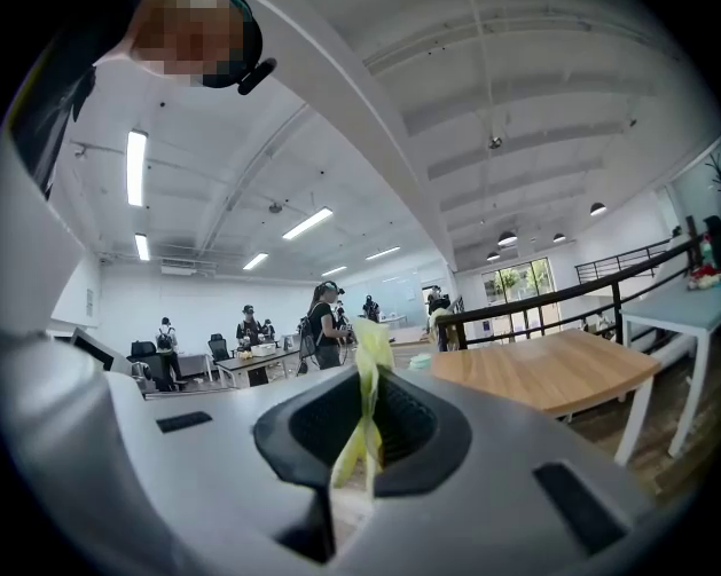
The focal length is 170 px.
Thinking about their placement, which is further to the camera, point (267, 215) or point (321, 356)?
point (267, 215)

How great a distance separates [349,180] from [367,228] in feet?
7.101

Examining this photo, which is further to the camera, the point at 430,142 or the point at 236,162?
the point at 430,142

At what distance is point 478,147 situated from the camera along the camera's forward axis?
2.254m

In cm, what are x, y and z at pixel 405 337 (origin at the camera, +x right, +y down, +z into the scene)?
(54.6, 61.0, 205.3)

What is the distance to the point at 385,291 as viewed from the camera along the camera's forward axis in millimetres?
5955

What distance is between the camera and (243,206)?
301.8cm

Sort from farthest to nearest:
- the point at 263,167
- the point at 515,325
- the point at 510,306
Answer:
1. the point at 515,325
2. the point at 263,167
3. the point at 510,306

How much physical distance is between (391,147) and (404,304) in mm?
5101

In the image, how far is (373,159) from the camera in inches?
39.86

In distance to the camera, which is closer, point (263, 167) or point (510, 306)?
point (510, 306)

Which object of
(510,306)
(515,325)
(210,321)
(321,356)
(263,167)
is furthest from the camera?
(515,325)

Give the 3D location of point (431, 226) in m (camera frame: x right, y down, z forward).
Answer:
(1.021, -0.893, 2.298)

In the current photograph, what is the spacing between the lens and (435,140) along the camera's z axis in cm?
219.6

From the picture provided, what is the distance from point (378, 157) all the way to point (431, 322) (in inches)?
52.40

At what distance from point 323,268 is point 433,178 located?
5.141 metres

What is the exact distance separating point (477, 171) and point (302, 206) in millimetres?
3884

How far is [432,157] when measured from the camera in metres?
2.597

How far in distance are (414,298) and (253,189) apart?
5.217 m

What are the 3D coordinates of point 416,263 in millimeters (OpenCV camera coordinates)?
(1942, -832, 5779)

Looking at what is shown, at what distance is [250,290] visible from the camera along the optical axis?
202.15 inches

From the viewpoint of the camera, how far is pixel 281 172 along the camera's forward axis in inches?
96.22

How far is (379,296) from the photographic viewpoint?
598.5 centimetres
